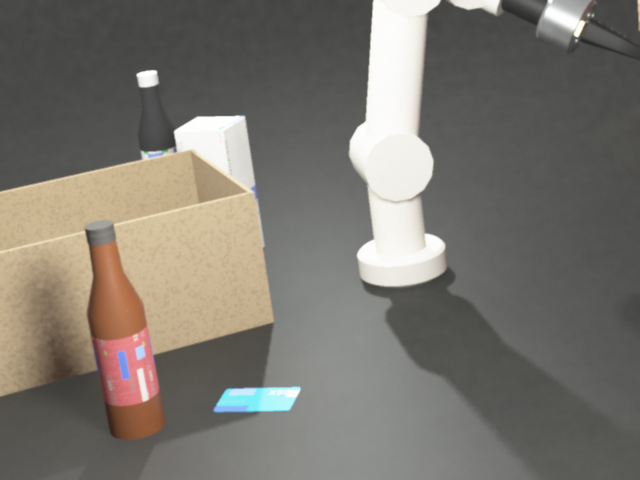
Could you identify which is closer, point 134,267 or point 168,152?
point 134,267

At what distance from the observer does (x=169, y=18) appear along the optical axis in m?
4.006

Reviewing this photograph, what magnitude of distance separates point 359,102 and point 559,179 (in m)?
0.715

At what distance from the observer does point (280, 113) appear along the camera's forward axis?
9.031ft

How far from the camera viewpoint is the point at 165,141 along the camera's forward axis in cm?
213.7

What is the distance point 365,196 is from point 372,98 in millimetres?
438

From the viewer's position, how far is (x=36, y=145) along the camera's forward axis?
2766 millimetres

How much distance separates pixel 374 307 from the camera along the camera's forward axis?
173.5cm

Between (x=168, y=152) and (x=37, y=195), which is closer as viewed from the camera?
(x=37, y=195)

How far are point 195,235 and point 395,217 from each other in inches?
10.65

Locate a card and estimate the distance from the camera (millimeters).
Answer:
(257, 399), 1526 millimeters

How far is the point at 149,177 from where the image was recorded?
6.207 feet

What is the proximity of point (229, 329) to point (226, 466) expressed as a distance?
0.343 meters

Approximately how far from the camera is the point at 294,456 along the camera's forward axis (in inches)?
54.79

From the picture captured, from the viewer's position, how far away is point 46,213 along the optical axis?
185.2 cm

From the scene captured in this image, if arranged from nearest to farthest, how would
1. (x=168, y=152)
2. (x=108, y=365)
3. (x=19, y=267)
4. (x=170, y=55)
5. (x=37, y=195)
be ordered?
(x=108, y=365) → (x=19, y=267) → (x=37, y=195) → (x=168, y=152) → (x=170, y=55)

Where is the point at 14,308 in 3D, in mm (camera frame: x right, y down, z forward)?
(-352, 79, 1605)

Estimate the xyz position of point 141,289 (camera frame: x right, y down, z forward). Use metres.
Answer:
(-0.212, 0.059, 1.657)
